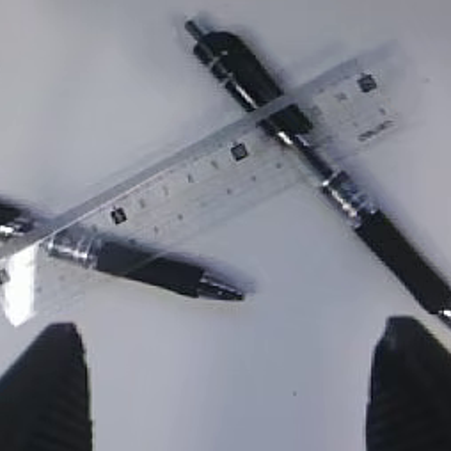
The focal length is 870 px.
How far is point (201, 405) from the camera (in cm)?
31.5
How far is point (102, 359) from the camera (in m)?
0.323
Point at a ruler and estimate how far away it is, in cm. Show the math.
Location: (233, 169)
Opposite edges: (182, 150), (220, 220)
Size in the image = √((220 - 182)² + (220 - 150)²) = 80 px
Real size ≈ 2.8 cm
Depth = focal length × real size / size in the image = 870 × 2.8 / 80 = 30.4 cm
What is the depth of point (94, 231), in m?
0.312
